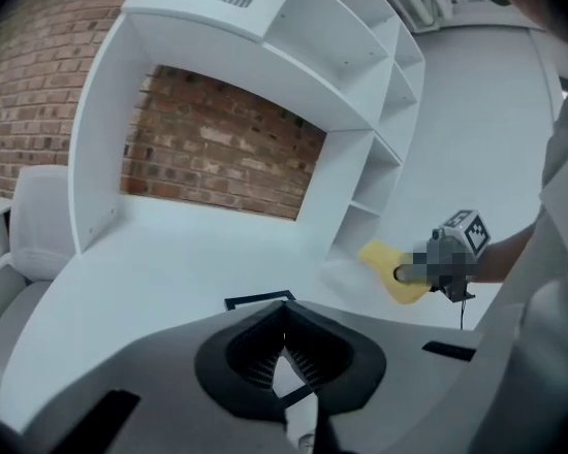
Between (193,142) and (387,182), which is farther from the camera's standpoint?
(387,182)

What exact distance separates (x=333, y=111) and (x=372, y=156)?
313mm

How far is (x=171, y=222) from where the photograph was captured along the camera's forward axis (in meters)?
0.458

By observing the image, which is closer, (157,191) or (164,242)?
(164,242)

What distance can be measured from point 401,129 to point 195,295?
3.130 feet

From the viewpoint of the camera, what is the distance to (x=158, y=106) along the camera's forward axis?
1.144 ft

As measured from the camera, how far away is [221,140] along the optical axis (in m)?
0.502

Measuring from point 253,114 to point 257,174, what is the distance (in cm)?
24.2

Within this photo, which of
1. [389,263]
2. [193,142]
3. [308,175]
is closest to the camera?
[389,263]

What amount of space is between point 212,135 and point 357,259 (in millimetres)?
824

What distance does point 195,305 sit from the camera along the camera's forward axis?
234 mm

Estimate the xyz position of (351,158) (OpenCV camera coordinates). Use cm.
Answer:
(23.3, -23.6, 48.7)

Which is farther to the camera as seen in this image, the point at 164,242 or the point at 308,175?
the point at 308,175

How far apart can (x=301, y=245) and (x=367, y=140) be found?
46.9cm

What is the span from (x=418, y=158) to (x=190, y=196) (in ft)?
3.917

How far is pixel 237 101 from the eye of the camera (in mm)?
461

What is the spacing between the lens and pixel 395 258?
227 mm

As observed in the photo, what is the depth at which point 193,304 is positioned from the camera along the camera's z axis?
0.766 ft

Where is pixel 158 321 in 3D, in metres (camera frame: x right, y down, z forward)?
(-0.190, 0.145, 0.177)

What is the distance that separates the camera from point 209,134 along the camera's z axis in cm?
47.2

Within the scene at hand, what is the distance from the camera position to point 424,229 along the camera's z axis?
69.1cm

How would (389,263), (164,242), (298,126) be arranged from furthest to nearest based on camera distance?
(298,126), (164,242), (389,263)

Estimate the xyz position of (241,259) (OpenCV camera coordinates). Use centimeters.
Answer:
(-12.0, 9.2, 42.3)
